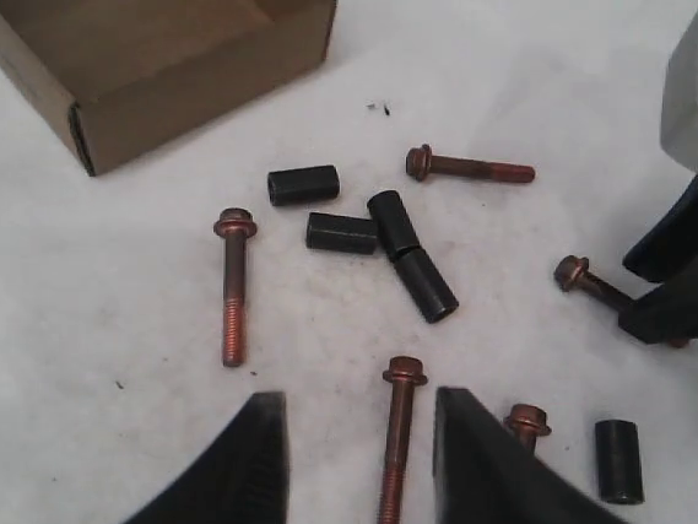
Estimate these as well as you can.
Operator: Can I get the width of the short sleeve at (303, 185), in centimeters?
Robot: 1.6cm
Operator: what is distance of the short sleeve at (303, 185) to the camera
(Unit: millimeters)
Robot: 287mm
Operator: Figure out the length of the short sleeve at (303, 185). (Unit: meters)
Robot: 0.035m
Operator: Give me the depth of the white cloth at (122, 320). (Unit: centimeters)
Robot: 25.5cm
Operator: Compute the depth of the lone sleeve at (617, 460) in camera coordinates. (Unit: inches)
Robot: 10.2in
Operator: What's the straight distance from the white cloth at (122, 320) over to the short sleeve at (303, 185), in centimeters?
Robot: 10.2cm
